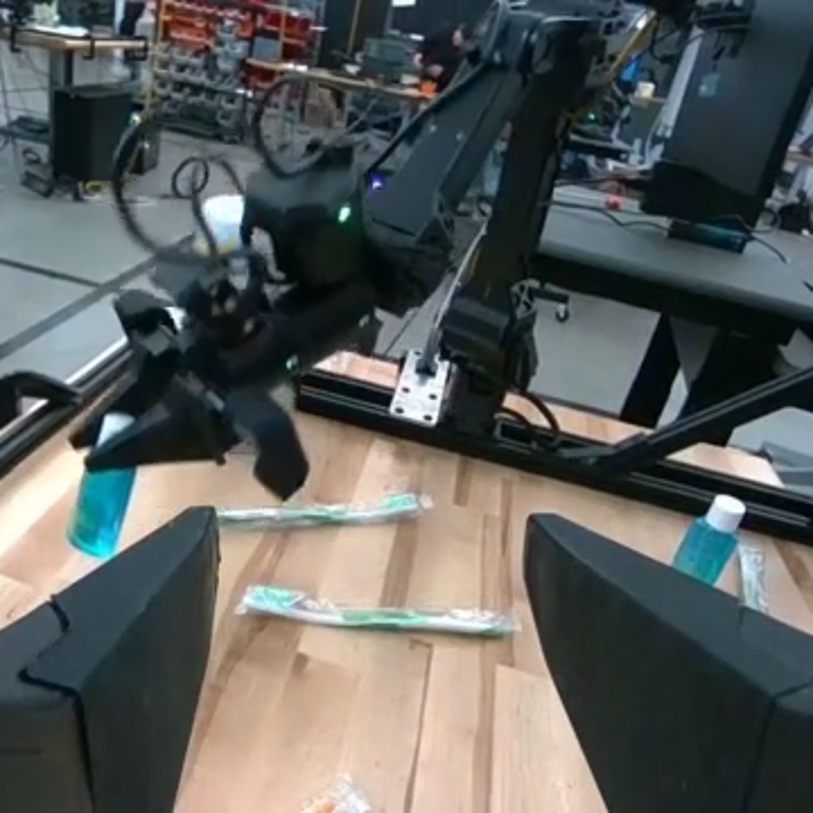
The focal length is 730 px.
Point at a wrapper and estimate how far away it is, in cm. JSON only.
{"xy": [267, 599], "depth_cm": 51.3}
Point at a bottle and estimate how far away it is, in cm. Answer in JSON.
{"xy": [710, 543], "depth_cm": 57.6}
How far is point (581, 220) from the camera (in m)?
1.192
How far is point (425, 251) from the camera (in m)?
0.476
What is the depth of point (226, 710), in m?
0.433
